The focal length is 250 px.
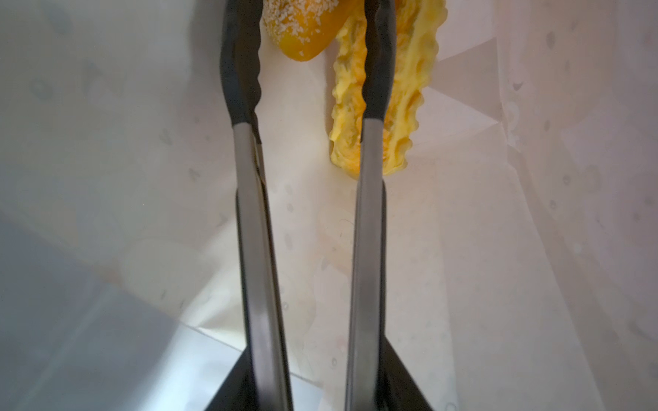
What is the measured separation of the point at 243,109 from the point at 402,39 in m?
0.104

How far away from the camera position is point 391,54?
9.0 cm

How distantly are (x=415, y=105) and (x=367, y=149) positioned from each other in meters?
0.104

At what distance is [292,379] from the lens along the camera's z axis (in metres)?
0.208

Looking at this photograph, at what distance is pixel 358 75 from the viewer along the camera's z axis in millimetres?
165

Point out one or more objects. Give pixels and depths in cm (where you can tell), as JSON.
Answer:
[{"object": "pale-yellow ridged long loaf", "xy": [413, 82], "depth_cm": 15.3}, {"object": "paper bag", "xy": [490, 256]}]

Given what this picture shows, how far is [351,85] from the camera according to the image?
0.558 ft

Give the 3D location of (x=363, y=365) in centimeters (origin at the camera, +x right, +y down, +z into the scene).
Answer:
(0.9, 3.7, 6.3)

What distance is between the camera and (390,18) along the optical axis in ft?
0.311

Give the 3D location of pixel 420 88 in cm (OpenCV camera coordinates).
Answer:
(5.6, -6.8, 15.7)

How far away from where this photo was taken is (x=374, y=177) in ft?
0.247

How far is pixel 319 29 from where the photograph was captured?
140 mm

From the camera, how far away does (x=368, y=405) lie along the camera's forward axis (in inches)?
2.49

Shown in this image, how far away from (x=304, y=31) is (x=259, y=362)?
147 mm

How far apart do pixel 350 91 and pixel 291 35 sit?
52 mm
